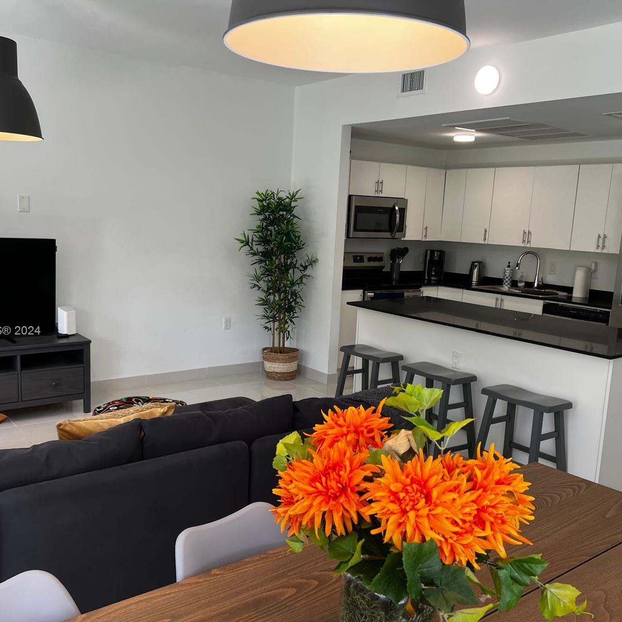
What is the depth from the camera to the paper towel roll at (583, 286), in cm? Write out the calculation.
Edges: (584, 265), (579, 301)
Real size across the line of sight ≈ 34.9 cm
Size in pixels = √((584 − 579)² + (301 − 265)²) = 36 px
Focal length ≈ 660 px
Depth = focal length × real size ÷ size in pixels = 660 × 34.9 ÷ 36 = 639.8 cm
